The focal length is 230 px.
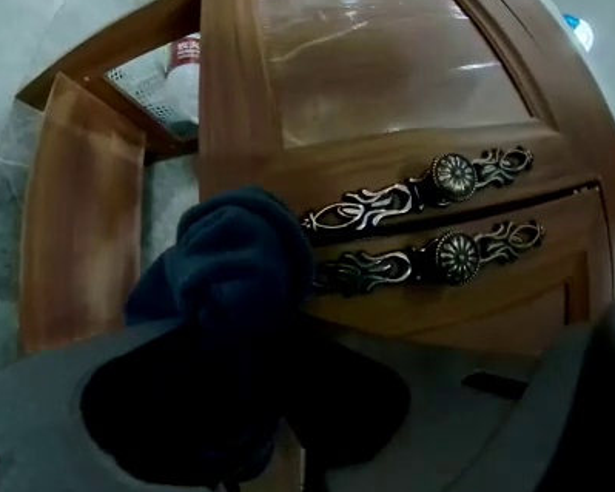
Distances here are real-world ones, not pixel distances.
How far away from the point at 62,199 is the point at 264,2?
34.8cm

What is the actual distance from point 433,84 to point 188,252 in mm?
174

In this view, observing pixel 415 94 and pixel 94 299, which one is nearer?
pixel 415 94

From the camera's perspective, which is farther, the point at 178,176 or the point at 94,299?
the point at 178,176

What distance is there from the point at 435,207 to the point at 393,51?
0.364ft

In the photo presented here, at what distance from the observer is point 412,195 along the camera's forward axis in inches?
4.53

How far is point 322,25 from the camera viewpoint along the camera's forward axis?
13.1 centimetres

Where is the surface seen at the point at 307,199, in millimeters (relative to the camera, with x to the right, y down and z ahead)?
(0, -24, 121)

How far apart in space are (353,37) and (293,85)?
2.47 inches

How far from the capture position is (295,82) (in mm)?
129

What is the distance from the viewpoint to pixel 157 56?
10.97 inches

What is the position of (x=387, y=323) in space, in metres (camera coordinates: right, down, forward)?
(0.041, 0.039, 0.122)

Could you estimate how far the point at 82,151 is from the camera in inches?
8.77

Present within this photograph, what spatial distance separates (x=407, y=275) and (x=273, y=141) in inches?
3.94

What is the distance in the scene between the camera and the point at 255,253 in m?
0.080

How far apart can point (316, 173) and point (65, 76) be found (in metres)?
0.406

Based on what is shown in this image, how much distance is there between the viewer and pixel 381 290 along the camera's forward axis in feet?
0.396

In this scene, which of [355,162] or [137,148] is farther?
[137,148]

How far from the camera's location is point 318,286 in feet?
0.392

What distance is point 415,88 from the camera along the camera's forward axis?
0.128 m

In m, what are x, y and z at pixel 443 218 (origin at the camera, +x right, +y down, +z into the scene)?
(0.070, -0.012, 0.119)
